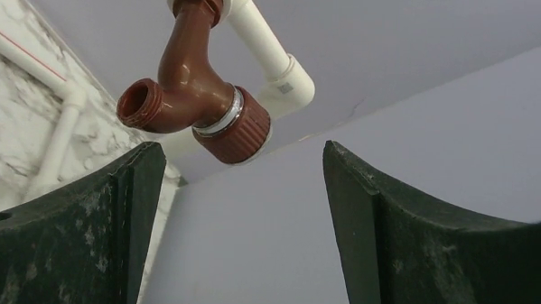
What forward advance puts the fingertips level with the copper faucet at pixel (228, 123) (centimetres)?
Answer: 2.4 centimetres
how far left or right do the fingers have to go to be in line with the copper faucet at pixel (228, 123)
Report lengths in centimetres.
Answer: left: 0.7 centimetres
